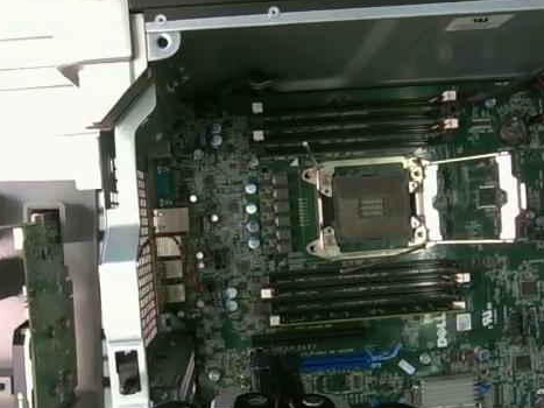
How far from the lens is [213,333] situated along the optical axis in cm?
34.5

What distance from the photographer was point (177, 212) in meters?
0.317

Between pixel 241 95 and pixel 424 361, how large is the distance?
248mm

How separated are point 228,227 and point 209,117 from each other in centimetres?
8.5

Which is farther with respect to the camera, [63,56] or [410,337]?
[410,337]

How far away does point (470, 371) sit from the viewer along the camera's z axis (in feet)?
1.175

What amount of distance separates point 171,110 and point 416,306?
226 millimetres

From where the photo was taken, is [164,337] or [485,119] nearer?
[164,337]

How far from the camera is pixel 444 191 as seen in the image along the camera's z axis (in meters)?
0.360

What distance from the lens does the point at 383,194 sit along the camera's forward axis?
355 mm

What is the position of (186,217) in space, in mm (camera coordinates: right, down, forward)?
(-59, 10, 317)

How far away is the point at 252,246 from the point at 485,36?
0.656 feet

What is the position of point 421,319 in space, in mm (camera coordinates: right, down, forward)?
(116, 90, 357)

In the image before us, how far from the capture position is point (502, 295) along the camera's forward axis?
0.362 m

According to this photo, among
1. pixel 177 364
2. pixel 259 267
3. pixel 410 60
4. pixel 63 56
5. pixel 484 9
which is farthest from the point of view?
pixel 259 267

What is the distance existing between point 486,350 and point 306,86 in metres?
0.244

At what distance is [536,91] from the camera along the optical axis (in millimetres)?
369

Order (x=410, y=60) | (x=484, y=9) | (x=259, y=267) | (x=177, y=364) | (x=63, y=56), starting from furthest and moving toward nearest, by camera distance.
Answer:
(x=259, y=267)
(x=410, y=60)
(x=177, y=364)
(x=484, y=9)
(x=63, y=56)

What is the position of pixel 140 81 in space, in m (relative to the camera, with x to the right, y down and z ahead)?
(-0.059, -0.055, 0.207)

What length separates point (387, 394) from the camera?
0.353 metres

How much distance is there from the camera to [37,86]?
361 millimetres

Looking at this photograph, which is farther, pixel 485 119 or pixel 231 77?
pixel 485 119

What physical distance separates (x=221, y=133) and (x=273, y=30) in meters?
0.141
